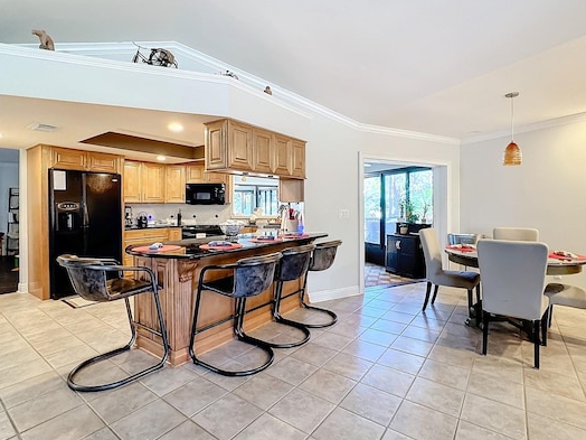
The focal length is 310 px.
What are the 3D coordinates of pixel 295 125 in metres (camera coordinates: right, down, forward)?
(0.03, -1.14, 3.72)

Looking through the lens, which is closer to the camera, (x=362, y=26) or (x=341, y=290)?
(x=362, y=26)

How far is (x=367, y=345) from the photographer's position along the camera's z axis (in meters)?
2.98

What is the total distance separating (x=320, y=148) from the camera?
4209mm

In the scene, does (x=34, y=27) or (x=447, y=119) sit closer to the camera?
(x=34, y=27)

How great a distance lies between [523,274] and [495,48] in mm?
1859

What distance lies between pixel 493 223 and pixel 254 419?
16.1 feet

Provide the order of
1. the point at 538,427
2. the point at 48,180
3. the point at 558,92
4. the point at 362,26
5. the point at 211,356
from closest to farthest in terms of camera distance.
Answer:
1. the point at 538,427
2. the point at 362,26
3. the point at 211,356
4. the point at 558,92
5. the point at 48,180

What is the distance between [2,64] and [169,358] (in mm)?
2572

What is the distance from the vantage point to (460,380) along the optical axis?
94.2 inches

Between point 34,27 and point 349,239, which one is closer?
point 34,27

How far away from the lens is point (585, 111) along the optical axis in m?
3.97

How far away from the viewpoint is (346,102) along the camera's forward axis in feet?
12.6

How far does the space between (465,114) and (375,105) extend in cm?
134

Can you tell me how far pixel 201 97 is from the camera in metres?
2.66

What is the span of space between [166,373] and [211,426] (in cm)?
76

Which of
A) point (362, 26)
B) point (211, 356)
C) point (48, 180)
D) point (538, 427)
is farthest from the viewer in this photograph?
point (48, 180)

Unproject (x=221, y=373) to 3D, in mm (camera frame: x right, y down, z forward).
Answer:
(-537, 1149, 2420)

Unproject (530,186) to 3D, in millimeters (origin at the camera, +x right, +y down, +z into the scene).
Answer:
(3553, -515, 4673)

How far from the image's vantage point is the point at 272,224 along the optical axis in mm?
5165

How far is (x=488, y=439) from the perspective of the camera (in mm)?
1804

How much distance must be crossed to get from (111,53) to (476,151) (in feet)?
18.2

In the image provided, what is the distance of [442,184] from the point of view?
552 centimetres
